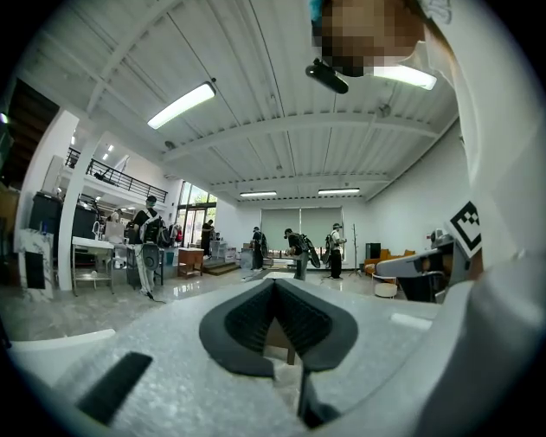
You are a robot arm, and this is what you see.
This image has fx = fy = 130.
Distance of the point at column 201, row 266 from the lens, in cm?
339.1 cm
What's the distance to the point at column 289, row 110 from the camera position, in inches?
60.3 in
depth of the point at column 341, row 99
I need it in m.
1.242 m
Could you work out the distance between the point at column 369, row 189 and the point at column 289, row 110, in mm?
4157 mm
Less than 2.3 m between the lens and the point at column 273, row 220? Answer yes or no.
No
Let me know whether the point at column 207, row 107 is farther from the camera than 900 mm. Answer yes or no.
Yes
